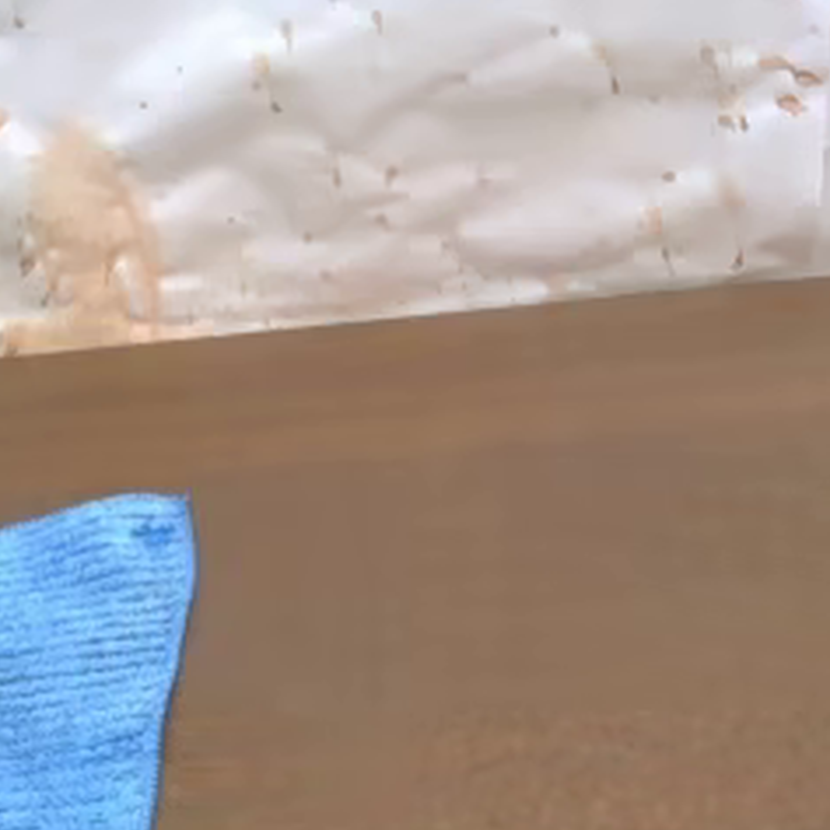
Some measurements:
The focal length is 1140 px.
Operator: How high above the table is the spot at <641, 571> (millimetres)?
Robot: 0 millimeters
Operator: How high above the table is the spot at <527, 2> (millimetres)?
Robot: 151 millimeters
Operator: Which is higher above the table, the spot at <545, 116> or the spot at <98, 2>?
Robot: The spot at <98, 2>
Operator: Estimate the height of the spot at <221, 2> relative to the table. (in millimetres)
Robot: 164 millimeters
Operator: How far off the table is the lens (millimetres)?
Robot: 248 millimeters
